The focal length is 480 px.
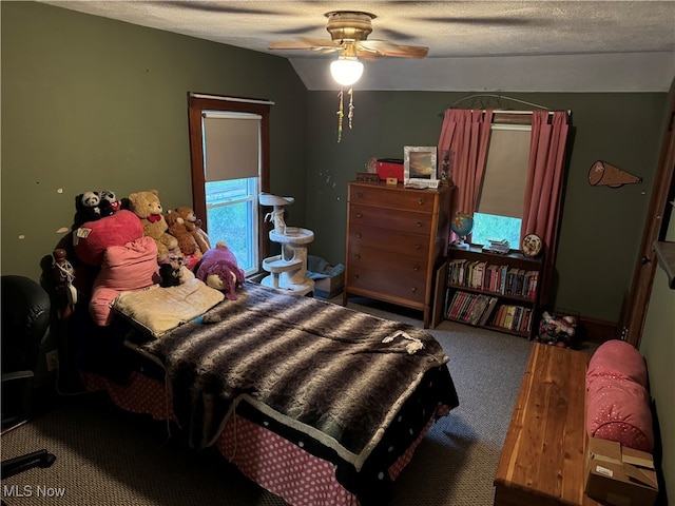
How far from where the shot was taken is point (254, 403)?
2.02 metres

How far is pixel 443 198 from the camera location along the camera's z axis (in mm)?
3729

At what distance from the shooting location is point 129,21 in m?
2.75

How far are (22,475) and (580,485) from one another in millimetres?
2342

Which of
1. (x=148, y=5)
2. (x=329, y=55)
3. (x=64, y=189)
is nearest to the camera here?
(x=148, y=5)

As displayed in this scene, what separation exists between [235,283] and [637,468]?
2.31m

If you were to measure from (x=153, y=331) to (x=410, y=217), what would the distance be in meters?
2.12

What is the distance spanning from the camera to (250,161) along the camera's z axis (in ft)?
12.8

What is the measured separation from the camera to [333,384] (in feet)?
6.75

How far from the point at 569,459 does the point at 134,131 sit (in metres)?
2.87

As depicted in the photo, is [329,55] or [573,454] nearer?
[573,454]

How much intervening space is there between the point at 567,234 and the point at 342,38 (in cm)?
254

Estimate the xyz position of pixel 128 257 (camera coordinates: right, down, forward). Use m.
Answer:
(-1.17, 0.03, 2.67)

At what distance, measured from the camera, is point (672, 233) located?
2221 mm

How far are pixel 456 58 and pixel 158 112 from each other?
217 cm

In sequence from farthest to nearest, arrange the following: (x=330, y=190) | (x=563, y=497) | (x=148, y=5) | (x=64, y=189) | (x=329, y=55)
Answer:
1. (x=330, y=190)
2. (x=329, y=55)
3. (x=64, y=189)
4. (x=148, y=5)
5. (x=563, y=497)

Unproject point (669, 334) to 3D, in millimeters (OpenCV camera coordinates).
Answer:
(1190, 293, 1706)

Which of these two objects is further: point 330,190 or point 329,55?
point 330,190

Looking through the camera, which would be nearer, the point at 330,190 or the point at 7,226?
the point at 7,226

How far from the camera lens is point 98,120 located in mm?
2744

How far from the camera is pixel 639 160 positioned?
134 inches

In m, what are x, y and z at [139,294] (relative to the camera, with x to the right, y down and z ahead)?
(-1.10, 0.23, 2.64)

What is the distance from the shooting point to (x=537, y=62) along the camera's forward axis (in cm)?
336
